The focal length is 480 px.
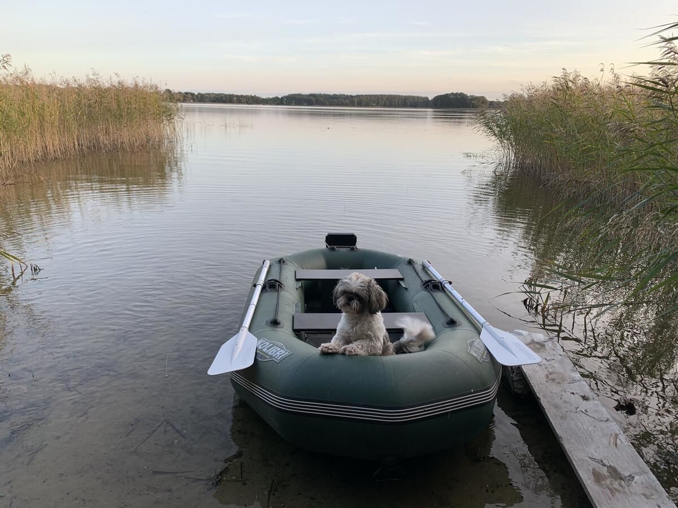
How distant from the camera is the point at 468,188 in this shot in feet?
41.8

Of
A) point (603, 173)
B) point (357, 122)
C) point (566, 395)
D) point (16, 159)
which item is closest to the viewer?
point (566, 395)

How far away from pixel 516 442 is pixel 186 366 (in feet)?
9.05

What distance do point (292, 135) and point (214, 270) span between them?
719 inches

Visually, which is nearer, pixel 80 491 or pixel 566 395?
pixel 80 491

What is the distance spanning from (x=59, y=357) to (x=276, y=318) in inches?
81.8

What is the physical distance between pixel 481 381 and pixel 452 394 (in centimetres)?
28

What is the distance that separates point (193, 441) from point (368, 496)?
1263 millimetres

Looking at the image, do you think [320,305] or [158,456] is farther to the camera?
[320,305]

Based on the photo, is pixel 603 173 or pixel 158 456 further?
pixel 603 173

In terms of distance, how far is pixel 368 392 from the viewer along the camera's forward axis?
2.80 m

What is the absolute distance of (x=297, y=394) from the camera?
2.92m

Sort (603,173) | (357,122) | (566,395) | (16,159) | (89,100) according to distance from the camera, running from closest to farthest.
(566,395) → (603,173) → (16,159) → (89,100) → (357,122)

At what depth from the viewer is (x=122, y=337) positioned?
471 centimetres

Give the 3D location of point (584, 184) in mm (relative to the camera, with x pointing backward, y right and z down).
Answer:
(-8992, 4558, -1285)

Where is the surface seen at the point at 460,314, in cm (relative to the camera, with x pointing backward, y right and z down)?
(-409, 103, 51)

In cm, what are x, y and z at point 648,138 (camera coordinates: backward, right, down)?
(-559, 358, -134)

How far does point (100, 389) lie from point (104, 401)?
18 centimetres

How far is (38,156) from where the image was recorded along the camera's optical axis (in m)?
13.2

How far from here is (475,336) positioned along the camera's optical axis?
11.8ft

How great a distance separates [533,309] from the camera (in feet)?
18.9

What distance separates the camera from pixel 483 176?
575 inches

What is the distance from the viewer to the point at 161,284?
6016mm
